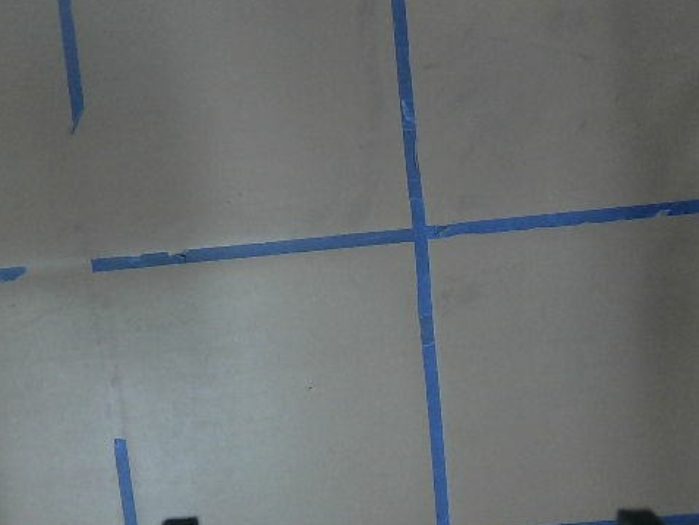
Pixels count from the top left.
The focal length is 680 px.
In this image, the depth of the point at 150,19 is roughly fifty-one centimetres.
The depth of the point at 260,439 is fifty-three centimetres.
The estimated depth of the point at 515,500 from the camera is fifty-three centimetres.
